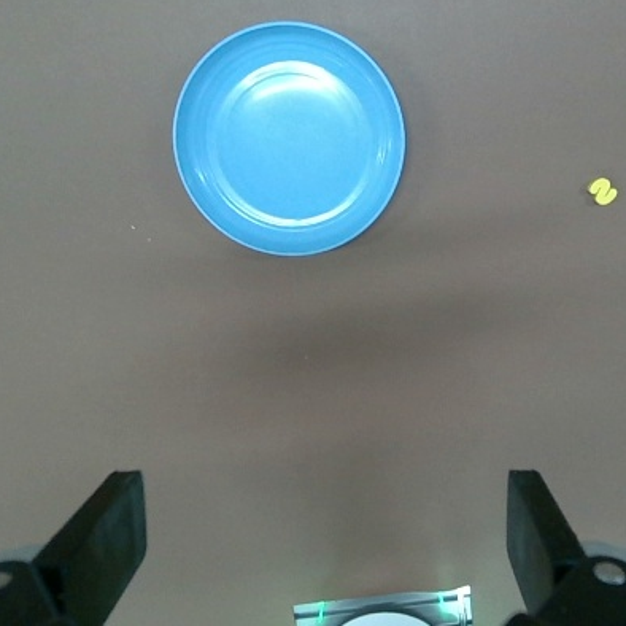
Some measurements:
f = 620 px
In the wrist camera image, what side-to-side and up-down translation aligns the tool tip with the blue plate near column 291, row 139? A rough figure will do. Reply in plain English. Slide 6 centimeters left and 13 centimeters up.
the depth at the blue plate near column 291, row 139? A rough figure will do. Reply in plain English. The blue plate near column 291, row 139 sits about 54 centimeters away.
